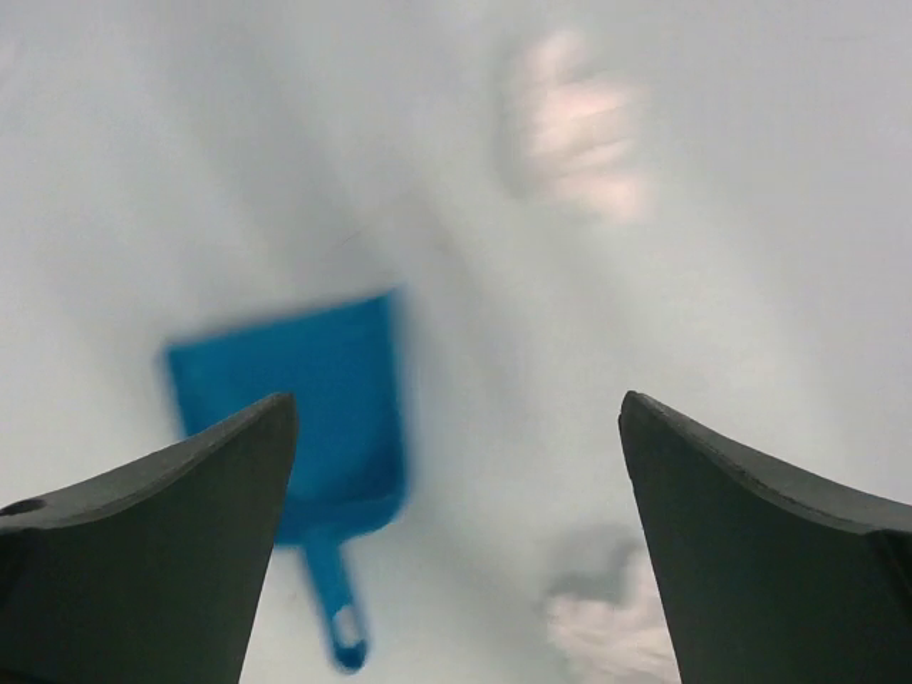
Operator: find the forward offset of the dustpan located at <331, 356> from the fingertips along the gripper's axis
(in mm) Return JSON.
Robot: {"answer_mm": 92}
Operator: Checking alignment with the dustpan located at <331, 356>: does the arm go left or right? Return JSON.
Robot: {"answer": "left"}
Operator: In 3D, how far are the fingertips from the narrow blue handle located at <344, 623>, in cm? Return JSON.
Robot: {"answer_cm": 20.6}
